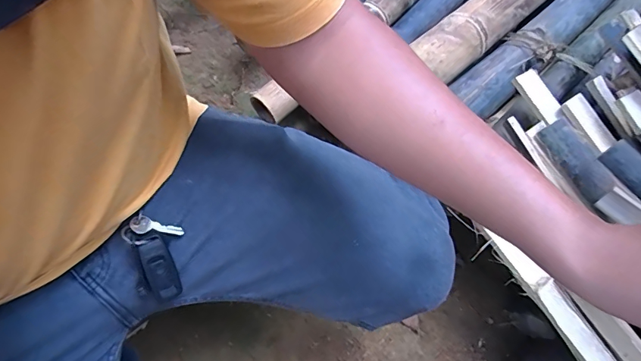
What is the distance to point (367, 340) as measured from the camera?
0.743 meters

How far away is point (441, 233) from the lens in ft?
1.595

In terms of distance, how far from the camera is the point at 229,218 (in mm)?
444

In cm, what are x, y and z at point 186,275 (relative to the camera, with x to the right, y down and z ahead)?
(-14.1, 10.0, 44.5)

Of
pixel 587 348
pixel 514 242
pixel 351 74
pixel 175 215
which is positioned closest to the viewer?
pixel 514 242

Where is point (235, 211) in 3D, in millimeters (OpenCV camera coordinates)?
(-89, 32, 443)

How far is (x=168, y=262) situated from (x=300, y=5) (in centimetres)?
27.5

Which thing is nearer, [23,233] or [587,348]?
[23,233]

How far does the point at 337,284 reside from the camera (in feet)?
1.500

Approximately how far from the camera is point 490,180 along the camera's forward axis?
10.49 inches

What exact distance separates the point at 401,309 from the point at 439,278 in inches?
2.08

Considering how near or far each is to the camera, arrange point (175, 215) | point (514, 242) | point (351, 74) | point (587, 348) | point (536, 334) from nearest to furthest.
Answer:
point (514, 242), point (351, 74), point (175, 215), point (587, 348), point (536, 334)

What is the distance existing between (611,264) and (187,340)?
0.668m

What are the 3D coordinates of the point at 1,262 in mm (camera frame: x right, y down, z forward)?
(-229, 59, 305)

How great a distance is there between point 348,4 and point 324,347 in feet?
1.927

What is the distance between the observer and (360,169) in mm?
502

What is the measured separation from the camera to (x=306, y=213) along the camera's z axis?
1.457 ft

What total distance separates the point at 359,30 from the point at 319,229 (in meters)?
0.207

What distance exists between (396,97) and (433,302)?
267mm

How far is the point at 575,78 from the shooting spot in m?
0.769

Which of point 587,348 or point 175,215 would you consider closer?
point 175,215

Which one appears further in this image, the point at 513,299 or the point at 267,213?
the point at 513,299

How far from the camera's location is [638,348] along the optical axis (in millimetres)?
546
